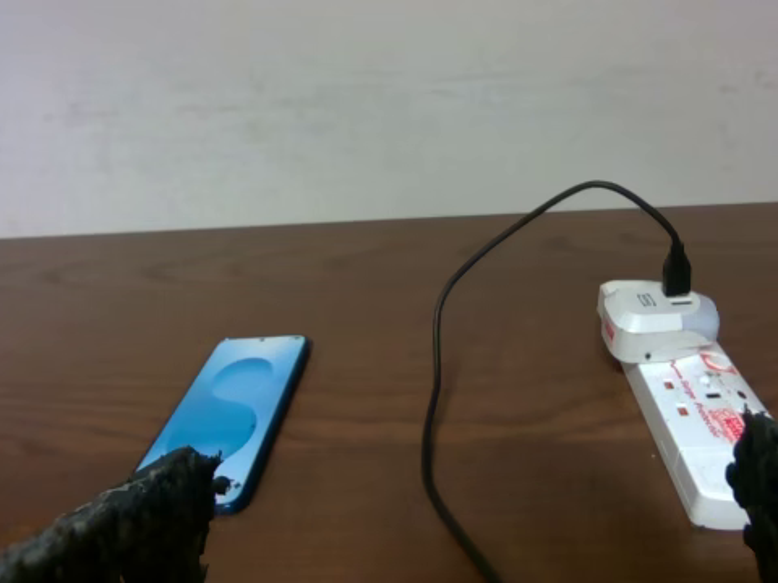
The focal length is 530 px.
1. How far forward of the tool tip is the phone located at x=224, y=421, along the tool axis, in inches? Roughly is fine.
About 8 inches
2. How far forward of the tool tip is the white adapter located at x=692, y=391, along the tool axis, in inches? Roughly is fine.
About 8 inches
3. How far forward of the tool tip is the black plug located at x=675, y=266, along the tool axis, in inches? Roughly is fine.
About 10 inches
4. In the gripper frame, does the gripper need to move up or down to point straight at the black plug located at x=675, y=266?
Down
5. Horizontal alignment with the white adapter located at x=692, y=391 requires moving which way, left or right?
Right
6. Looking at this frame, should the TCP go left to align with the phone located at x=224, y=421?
Yes
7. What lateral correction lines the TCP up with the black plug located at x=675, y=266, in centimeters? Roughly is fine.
Right by 14 centimeters
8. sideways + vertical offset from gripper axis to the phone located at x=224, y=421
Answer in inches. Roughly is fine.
Left by 6 inches / down by 6 inches
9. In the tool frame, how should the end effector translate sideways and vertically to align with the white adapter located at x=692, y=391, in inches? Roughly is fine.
Right by 6 inches / down by 5 inches
